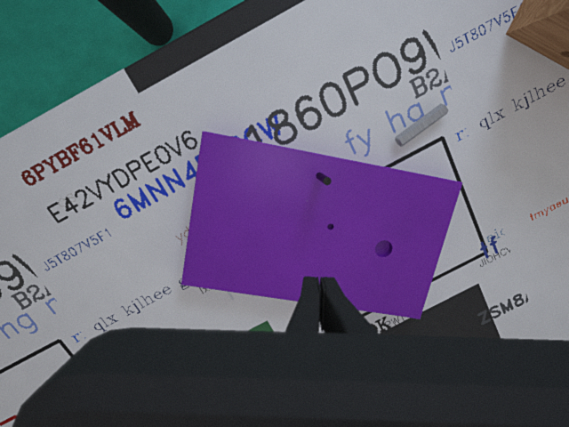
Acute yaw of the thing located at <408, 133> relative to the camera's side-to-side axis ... 36°
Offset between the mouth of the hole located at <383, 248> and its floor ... 0.6 centimetres
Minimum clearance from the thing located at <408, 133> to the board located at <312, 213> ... 1.7 centimetres
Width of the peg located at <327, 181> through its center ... 0.5 centimetres
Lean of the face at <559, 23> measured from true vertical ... 0°
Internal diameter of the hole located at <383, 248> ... 1.4 centimetres
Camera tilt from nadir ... 14°
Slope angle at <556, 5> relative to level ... 90°
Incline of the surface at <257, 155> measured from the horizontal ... 0°
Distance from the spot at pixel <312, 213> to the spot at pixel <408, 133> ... 9.4 centimetres
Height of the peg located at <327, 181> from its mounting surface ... 3.0 centimetres
